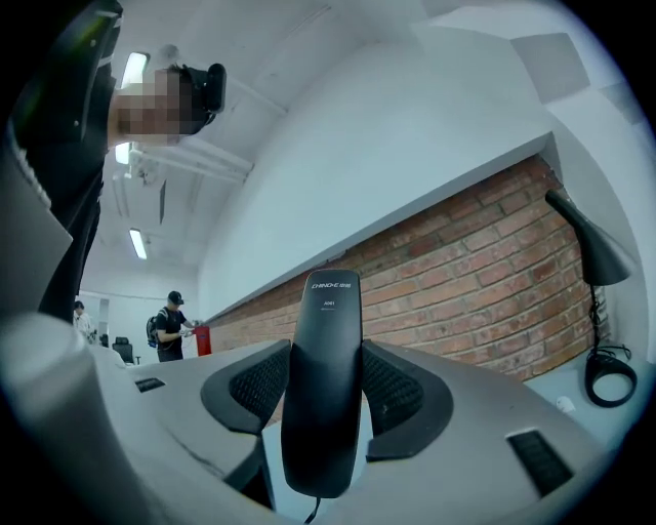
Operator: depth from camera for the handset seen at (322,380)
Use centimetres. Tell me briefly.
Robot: The handset seen at (322,380) is at a depth of 8.8 cm.
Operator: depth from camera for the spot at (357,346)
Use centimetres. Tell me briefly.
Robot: The spot at (357,346) is at a depth of 9.8 cm.
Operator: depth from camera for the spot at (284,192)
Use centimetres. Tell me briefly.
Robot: The spot at (284,192) is at a depth of 89.7 cm.
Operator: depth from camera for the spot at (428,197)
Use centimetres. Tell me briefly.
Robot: The spot at (428,197) is at a depth of 39.9 cm.
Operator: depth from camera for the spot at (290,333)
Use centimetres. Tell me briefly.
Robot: The spot at (290,333) is at a depth of 91.9 cm.
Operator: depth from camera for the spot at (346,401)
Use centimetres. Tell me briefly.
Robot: The spot at (346,401) is at a depth of 8.0 cm.
